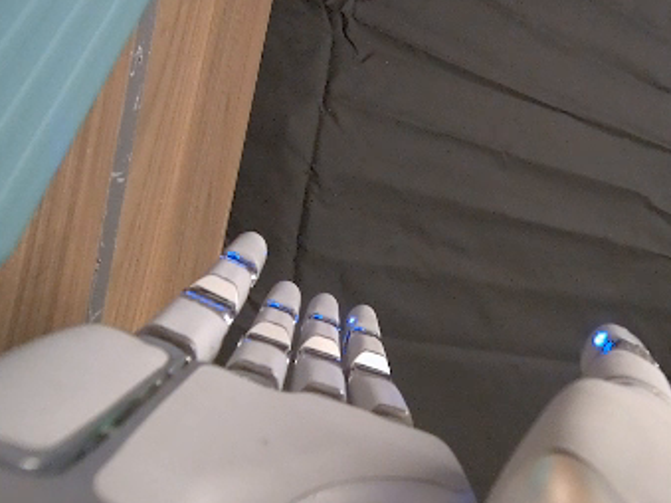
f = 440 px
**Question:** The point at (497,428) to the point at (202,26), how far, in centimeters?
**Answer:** It's about 63.5 centimeters.

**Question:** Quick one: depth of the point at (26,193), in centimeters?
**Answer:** Looks like 12.3 centimeters.

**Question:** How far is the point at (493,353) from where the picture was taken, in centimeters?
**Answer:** About 66.1 centimeters from the camera.

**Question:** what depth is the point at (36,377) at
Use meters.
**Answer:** 0.068 meters.

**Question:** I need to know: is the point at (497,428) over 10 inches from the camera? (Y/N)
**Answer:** Y

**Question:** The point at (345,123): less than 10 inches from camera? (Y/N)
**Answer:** N

